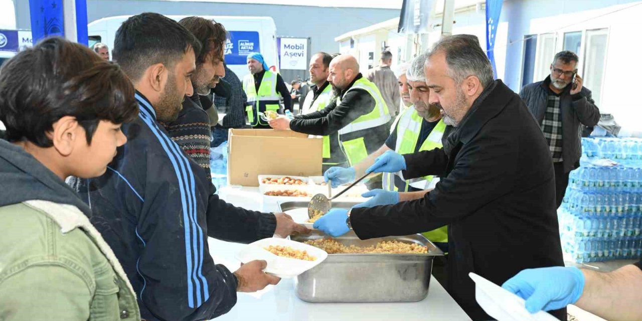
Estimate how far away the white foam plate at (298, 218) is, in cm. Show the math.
Edge pixels: (284, 212), (312, 225)
Real span: about 14.4 cm
Span in pixels = sqrt((312 - 284)^2 + (225 - 212)^2) = 31 px
Focal length: about 510 px
Distance = focal length * real span / span in pixels = 510 * 14.4 / 31 = 236.9 cm
